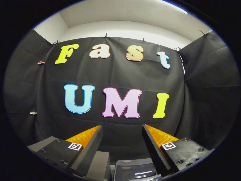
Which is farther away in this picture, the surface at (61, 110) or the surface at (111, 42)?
The surface at (111, 42).
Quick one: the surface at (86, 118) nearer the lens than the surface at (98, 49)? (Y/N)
Y.
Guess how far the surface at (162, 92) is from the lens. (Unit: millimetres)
Roughly 489mm.
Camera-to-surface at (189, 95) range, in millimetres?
Roughly 470mm.
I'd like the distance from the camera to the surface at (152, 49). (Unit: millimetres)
Roughly 539mm.
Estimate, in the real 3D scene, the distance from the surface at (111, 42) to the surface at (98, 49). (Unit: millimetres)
Roughly 123mm.
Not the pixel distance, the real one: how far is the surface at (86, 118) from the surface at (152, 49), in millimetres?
Roughly 744mm.
